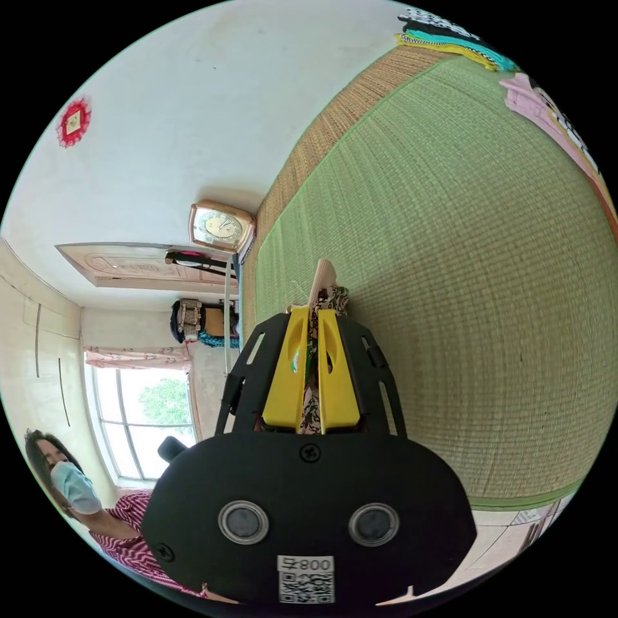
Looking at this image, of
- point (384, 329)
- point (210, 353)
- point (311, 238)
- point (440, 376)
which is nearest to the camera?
point (440, 376)

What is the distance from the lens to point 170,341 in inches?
107.18

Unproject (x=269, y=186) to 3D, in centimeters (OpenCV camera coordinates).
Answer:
(-23.7, -70.3, 84.4)

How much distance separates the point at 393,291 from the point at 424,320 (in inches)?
2.92

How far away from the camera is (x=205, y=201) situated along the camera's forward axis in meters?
0.828

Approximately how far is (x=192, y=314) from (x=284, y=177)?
239.0cm

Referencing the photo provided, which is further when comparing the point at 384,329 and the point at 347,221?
the point at 347,221

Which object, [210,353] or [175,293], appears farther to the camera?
[210,353]

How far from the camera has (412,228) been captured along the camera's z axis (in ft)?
0.829

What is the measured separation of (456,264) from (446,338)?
0.337 feet

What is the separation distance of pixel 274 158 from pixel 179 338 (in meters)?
2.567

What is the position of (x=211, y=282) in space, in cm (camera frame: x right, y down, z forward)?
(-136.9, -43.5, 223.1)

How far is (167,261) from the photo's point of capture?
1.227 m

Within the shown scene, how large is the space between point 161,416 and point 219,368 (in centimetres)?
165.2

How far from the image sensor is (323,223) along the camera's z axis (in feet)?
1.507

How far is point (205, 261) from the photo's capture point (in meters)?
1.366

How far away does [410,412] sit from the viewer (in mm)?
236

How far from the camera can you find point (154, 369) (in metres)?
2.575

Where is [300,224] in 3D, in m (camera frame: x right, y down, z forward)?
(-0.041, -0.298, 0.566)

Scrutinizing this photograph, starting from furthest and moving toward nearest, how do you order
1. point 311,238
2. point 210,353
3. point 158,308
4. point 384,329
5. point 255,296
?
1. point 210,353
2. point 158,308
3. point 255,296
4. point 311,238
5. point 384,329

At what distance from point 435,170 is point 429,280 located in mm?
192

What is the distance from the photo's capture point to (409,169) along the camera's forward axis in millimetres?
240
